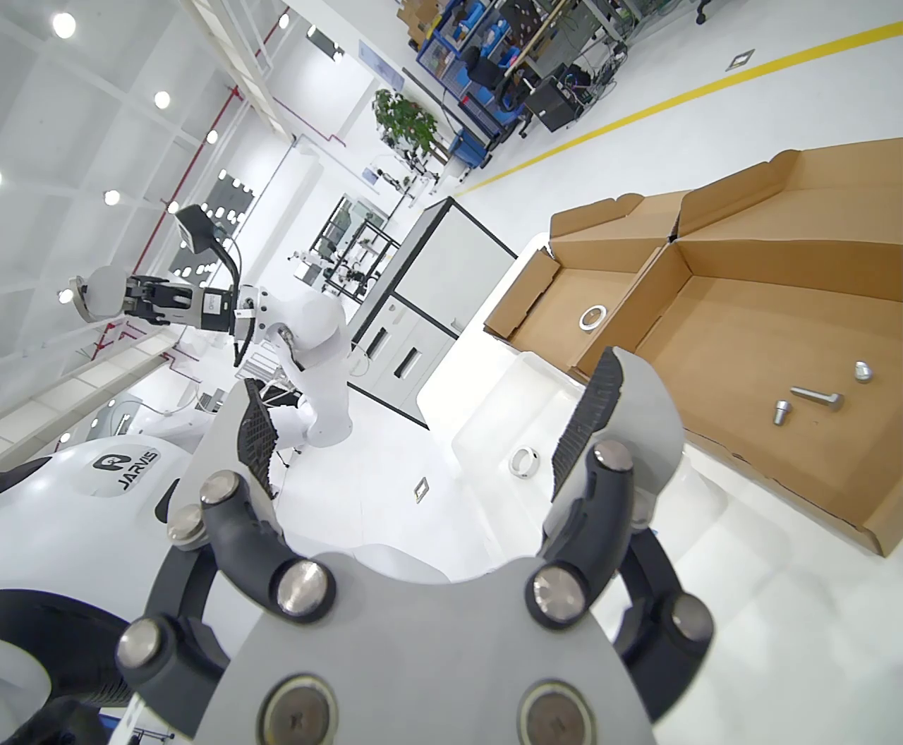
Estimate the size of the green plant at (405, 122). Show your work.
Real size ≈ 98.6 cm
Opposite edges: (373, 103), (433, 138)
Apparent size = √((433 - 373)² + (138 - 103)²) = 69 px
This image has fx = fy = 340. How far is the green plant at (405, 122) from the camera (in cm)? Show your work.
Depth = focal length × real size / apparent size = 340 × 98.6 / 69 = 485.9 cm
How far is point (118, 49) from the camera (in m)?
2.797
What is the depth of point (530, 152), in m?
3.947
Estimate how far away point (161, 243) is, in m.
5.102
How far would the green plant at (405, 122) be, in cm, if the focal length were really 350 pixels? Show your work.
Depth = focal length × real size / apparent size = 350 × 98.6 / 69 = 500.1 cm
